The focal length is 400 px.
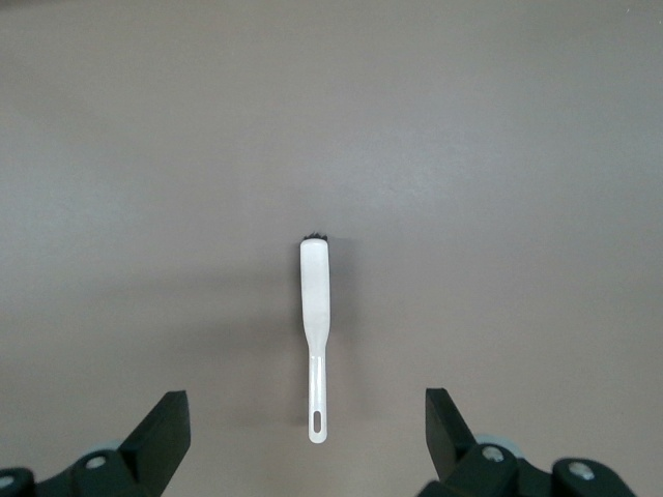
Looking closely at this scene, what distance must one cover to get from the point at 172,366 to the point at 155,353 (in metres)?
0.03

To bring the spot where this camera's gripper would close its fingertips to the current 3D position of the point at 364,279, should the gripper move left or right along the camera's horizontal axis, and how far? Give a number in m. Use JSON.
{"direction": "right", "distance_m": 0.056}

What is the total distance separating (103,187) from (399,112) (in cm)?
45.4

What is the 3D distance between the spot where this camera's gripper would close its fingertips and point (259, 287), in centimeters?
45.4

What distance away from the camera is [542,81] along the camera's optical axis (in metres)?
0.57

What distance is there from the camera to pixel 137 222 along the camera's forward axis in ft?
1.97

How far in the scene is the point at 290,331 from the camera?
0.61m

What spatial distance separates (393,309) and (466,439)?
0.49 meters

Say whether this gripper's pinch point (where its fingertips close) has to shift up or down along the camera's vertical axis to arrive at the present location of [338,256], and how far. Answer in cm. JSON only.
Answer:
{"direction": "up", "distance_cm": 5.1}

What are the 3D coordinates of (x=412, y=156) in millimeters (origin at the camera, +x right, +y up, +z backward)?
(115, 136, -584)

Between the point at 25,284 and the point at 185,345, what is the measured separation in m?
0.27

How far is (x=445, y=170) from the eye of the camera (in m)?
0.58

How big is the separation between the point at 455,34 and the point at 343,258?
14.10 inches

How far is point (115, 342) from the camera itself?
61.9cm

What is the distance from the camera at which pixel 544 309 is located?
601 mm

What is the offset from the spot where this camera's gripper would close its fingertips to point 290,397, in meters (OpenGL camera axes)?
(-0.057, -0.169, -0.458)

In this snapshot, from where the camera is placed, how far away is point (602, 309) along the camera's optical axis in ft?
1.96

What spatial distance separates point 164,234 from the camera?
0.60m

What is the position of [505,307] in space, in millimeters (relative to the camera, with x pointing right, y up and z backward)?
(257, -86, -601)

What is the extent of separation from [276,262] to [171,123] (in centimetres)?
25.6

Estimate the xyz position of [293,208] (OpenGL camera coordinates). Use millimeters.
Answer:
(-60, 61, -594)

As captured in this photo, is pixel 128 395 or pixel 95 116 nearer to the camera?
pixel 95 116

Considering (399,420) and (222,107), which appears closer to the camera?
(222,107)

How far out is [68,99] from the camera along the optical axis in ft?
1.92

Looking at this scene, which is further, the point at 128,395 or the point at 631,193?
the point at 128,395
